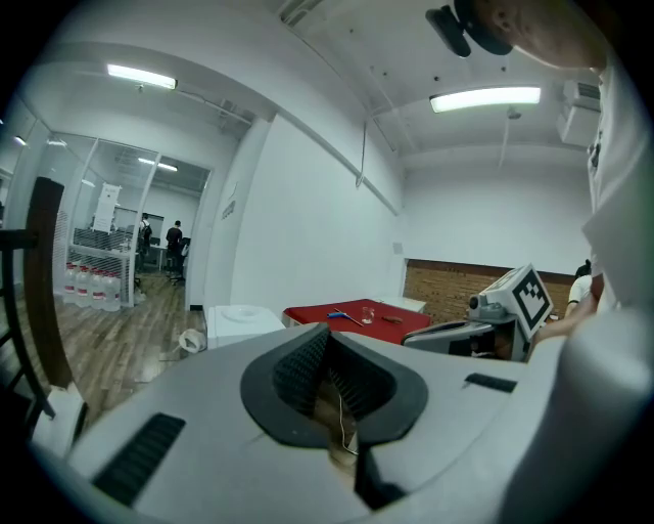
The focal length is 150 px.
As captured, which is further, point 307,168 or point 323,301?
point 323,301

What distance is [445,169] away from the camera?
7.240ft

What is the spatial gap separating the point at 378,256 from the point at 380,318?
3.588ft

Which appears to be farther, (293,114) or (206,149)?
(206,149)

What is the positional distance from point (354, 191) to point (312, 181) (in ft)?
1.943

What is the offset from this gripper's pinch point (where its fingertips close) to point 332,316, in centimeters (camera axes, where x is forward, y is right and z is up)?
(92.6, 2.2, -35.7)

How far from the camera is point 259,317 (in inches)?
22.87

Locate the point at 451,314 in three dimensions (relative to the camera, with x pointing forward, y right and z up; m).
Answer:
(2.037, 1.976, -0.921)

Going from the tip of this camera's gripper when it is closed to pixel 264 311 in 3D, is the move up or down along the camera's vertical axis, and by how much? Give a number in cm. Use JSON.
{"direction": "down", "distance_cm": 19.1}

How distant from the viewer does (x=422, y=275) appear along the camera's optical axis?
2.455m

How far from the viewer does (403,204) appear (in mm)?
2670

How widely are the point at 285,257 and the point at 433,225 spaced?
8.177ft

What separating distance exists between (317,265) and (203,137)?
281.0cm

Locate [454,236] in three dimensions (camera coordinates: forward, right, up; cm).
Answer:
(208.7, 202.1, 33.2)

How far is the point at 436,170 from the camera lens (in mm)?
2307

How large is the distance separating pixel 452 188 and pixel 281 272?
2.970 m

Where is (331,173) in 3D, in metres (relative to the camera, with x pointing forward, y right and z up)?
(1.305, 0.029, 0.761)

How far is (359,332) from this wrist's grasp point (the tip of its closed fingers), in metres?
0.867

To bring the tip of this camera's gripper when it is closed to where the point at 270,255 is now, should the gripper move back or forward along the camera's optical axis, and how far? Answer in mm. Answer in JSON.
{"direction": "forward", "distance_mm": 850}

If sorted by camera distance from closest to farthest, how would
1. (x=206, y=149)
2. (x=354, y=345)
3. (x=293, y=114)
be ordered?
(x=354, y=345), (x=293, y=114), (x=206, y=149)

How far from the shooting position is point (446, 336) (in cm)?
13.3

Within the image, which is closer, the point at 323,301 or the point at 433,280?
the point at 323,301

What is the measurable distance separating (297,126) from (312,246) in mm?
964

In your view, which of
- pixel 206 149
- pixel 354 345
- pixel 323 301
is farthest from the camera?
pixel 206 149

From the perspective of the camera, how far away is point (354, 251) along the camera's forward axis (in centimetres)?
163.8

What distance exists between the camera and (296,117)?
35.83 inches

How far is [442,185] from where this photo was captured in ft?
7.328
